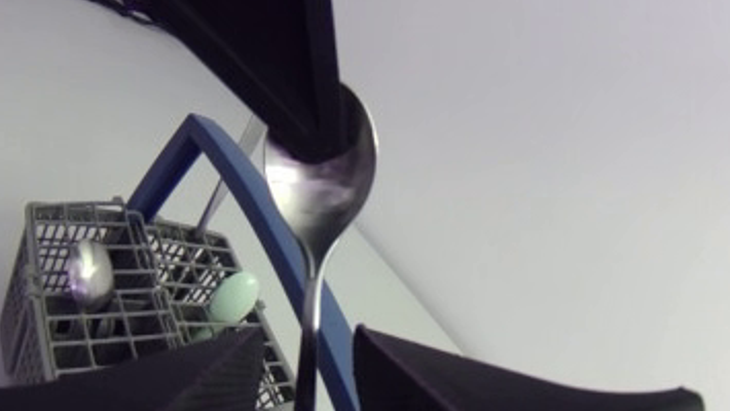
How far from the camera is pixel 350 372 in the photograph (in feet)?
0.50

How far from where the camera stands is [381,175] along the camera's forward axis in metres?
0.81

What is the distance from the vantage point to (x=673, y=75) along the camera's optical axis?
0.59 m

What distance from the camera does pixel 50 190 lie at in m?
0.38

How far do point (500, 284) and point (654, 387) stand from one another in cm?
32.7

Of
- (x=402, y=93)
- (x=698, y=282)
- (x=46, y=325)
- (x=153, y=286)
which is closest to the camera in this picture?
(x=46, y=325)

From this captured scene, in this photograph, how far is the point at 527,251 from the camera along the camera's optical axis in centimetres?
70.9

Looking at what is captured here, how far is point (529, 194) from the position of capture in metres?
0.70

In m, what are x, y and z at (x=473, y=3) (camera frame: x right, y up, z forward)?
(0.189, 0.339, 0.722)

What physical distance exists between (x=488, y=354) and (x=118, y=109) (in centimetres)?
68.8

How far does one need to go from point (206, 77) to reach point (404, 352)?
35.59 inches

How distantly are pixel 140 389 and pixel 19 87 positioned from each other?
0.58m

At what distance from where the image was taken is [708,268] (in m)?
0.58

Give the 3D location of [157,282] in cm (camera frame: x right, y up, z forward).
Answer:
(-11.7, -4.4, 24.5)

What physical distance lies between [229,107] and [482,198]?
0.48 metres

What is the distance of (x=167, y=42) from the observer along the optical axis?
87.5 cm

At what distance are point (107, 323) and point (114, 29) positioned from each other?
751 millimetres

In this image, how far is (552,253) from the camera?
2.271 feet

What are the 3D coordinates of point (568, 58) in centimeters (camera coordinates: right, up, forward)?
(32.5, 23.0, 66.4)

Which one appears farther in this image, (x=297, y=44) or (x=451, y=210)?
(x=451, y=210)

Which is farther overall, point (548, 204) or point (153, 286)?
point (548, 204)

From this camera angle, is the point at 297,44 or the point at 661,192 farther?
the point at 661,192

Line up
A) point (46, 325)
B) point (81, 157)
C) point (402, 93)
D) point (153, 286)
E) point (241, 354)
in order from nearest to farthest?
point (241, 354) → point (46, 325) → point (153, 286) → point (81, 157) → point (402, 93)
